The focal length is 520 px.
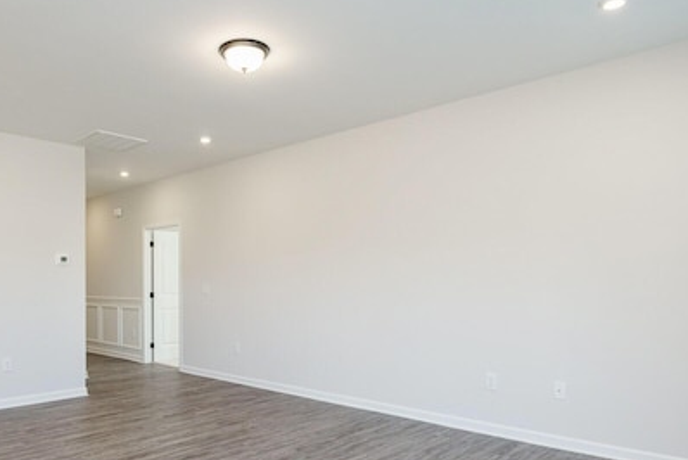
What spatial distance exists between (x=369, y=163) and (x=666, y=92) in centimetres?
246

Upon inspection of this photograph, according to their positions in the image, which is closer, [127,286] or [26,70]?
[26,70]

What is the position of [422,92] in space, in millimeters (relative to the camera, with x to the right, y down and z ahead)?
(631, -1137, 4588)

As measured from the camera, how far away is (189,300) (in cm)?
703

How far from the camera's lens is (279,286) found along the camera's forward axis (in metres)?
6.07

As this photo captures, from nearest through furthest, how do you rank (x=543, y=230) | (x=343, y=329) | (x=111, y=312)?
(x=543, y=230)
(x=343, y=329)
(x=111, y=312)

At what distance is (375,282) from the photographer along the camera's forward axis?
5246 millimetres

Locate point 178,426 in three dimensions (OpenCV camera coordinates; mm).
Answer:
(-1477, 1752, 4360)

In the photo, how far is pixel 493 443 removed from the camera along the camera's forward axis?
13.6 feet

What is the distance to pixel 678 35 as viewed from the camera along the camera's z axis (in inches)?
149

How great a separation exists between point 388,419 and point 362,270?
58.2 inches

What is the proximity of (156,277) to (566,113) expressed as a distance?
5994 mm

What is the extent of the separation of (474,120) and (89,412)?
4.54 meters

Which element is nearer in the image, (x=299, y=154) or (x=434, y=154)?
(x=434, y=154)

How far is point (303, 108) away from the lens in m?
4.86

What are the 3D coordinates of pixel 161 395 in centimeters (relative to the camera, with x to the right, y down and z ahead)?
(-208, 188, 557)

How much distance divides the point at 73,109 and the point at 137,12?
1.95m

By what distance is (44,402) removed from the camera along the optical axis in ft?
16.8

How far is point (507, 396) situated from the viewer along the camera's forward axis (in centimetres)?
434

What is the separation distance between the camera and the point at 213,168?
22.7 ft

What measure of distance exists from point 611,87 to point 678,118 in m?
0.49

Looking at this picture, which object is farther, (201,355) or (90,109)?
(201,355)

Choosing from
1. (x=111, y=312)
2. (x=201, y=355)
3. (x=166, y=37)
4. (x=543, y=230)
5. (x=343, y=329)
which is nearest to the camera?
(x=166, y=37)
